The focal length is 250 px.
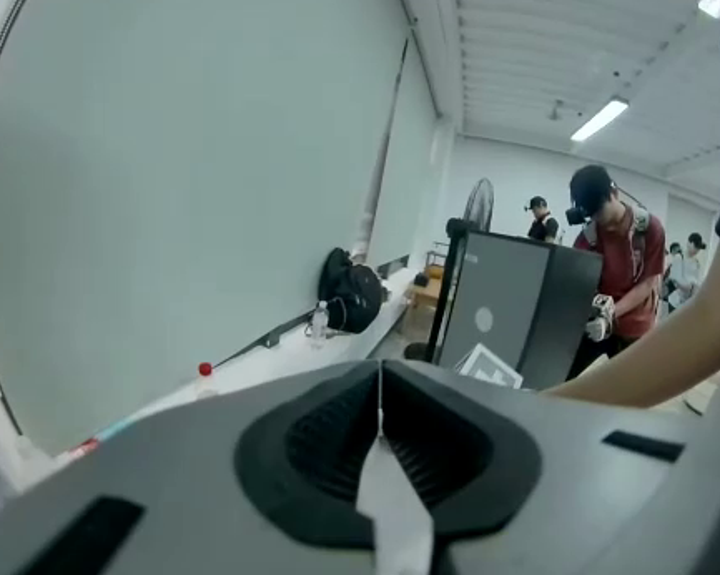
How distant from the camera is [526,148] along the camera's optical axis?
10.323 feet

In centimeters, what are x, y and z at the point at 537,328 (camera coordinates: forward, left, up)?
(62.8, -50.1, -13.4)

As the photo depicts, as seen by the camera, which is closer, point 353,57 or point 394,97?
point 353,57

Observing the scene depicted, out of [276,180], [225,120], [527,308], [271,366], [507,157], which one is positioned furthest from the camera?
[507,157]

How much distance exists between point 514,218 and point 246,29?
13.164ft

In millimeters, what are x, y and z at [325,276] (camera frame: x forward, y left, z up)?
(1355, 189, 56)

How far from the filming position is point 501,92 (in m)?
2.220

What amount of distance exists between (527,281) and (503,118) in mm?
3718

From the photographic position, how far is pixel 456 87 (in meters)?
2.228

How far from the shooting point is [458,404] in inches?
2.95

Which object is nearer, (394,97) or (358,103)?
(358,103)

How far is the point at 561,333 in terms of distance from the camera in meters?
0.676

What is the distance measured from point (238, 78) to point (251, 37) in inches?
5.30

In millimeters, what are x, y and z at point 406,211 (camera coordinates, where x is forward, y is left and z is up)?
(2527, -492, 794)

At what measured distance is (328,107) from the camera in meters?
0.879

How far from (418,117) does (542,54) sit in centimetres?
141.6

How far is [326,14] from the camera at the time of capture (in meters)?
0.615

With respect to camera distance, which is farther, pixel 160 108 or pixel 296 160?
pixel 296 160

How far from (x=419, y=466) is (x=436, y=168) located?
11.457ft

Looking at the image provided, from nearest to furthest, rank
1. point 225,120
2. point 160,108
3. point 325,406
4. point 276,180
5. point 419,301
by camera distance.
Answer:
point 325,406 → point 160,108 → point 225,120 → point 276,180 → point 419,301

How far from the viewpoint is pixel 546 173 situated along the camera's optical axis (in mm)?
3113

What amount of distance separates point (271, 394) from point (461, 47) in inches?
118.93

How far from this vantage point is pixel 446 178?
3097 millimetres
